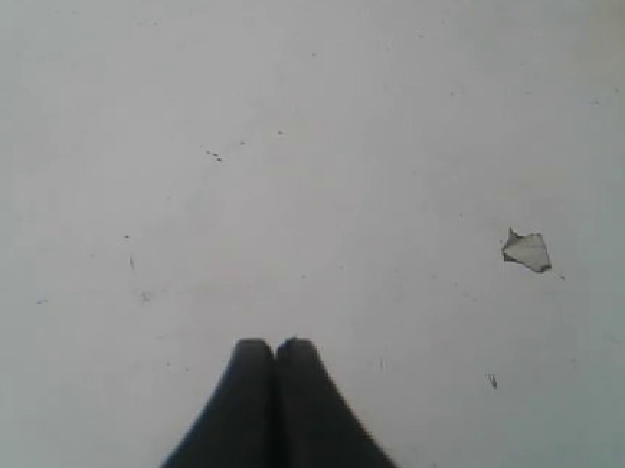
Q1. Now find how far point (15, 304) is from the scrap at (526, 248). Tell me briefly.
A1. Estimated: 0.20 meters.

Q2. How much farther into the scene does point (285, 77) lie than point (15, 304)? Tell me briefly.
A2. 0.11 meters, approximately.

Q3. I'm trying to tell which is farther from the camera, point (323, 13) or the scrap at (526, 248). Tell me briefly.
A3. Point (323, 13) is the more distant one.

Q4. Check if point (209, 186) is closer to camera than point (439, 98). (yes/no)
A4. Yes.

Q5. what is the distance from camera to point (275, 45) minus the distance to point (523, 246)
Tell me briefly.
A5. The gap is 0.06 meters.

Q6. Please give distance of point (439, 98) from point (323, 13). Tell me briefly.
A6. It comes to 0.08 meters.

